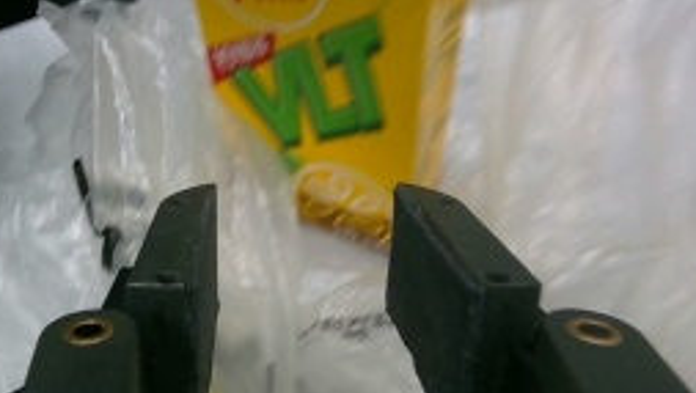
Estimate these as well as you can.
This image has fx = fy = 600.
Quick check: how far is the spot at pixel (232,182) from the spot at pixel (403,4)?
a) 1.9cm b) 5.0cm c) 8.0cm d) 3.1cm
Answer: c) 8.0cm
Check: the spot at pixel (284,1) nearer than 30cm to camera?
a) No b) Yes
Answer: b) Yes
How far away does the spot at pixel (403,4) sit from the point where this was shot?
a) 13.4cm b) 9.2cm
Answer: a) 13.4cm
